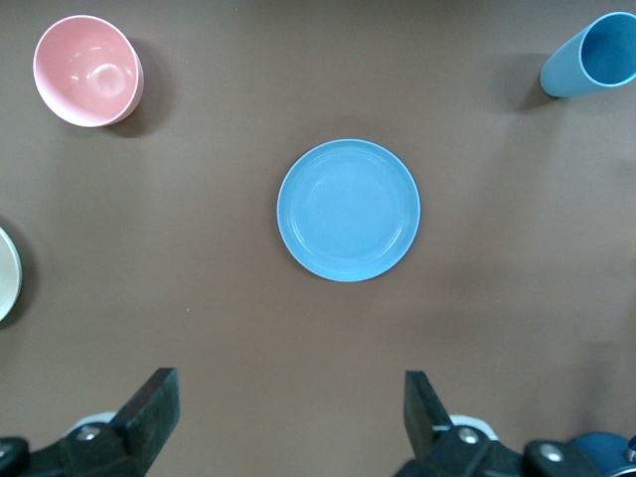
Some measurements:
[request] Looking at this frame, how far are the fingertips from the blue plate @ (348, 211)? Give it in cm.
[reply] 40.4 cm
